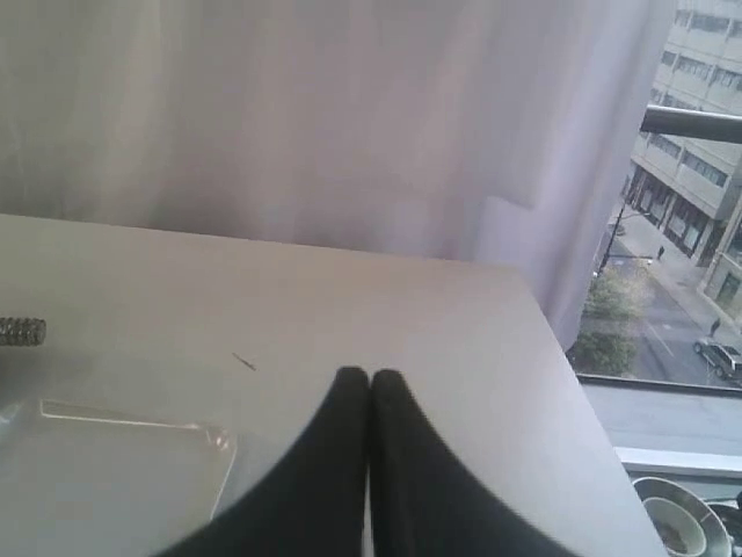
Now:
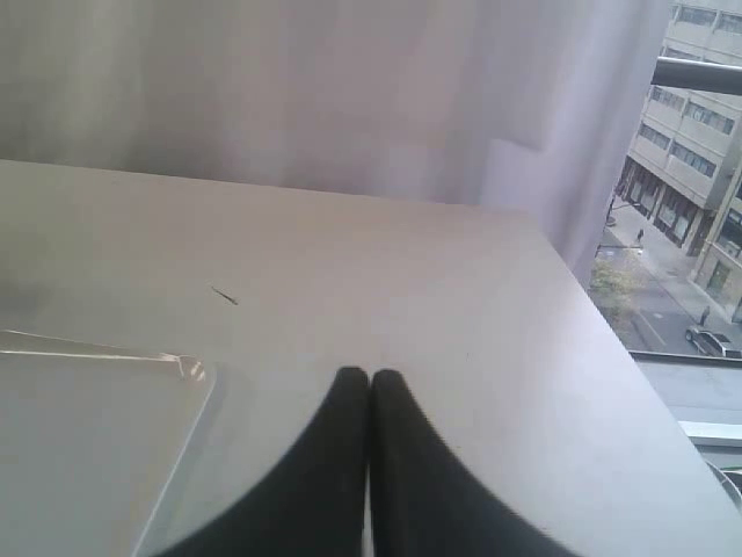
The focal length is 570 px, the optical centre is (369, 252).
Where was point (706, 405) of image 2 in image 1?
[711, 419]
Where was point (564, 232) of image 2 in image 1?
[557, 276]
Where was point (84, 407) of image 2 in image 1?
[127, 476]
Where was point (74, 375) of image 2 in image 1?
[118, 445]
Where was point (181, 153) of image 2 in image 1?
[203, 209]
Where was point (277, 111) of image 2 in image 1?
[290, 172]
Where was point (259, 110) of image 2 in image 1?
[273, 171]
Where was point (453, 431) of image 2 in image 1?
hidden
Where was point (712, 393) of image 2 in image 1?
[717, 407]
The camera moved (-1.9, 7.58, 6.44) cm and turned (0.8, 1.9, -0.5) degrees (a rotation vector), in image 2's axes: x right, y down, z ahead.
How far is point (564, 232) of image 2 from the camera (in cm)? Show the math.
Match in image 1: (557, 276)
Lens distortion: small
Without the rotation = (557, 276) rotated by (-0.8, -1.9, 0.5) degrees = (536, 285)
Parallax in y = 285 - 232 = 53 px
Pixels from centre = 285 - 252 = 33 px
Depth = (focal length * move down - pixels from centre * move ahead) / parallax = (570 * 7.58 - 33 * 6.44) / 53 = (4320.6 - 212.52) / 53 = 4108.08 / 53 = 77.5 cm
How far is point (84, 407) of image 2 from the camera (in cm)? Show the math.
Match in image 1: (127, 476)
Lens distortion: small
Without the rotation = (127, 476) rotated by (-0.8, -1.9, 0.5) degrees = (101, 486)
Parallax in y = 486 - 407 = 79 px
Pixels from centre = 486 - 252 = 234 px
Depth = (focal length * move down - pixels from centre * move ahead) / parallax = (570 * 7.58 - 234 * 6.44) / 79 = (4320.6 - 1506.96) / 79 = 2813.64 / 79 = 35.6 cm
